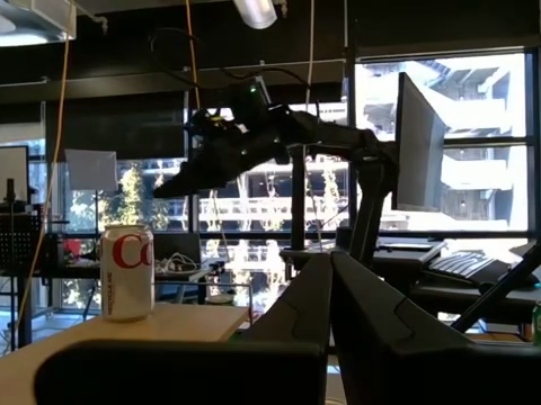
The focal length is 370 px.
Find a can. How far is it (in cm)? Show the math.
Pixel: (126, 242)
Opposite edges: (100, 273), (153, 273)
Size in pixels = 153 − 100 = 53 px
True size ≈ 6.6 cm
Distance = focal length × true size / size in pixels = 370 × 6.6 / 53 = 46.1 cm
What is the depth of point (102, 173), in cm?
329.6
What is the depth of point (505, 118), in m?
3.040
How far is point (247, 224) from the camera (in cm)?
328.2
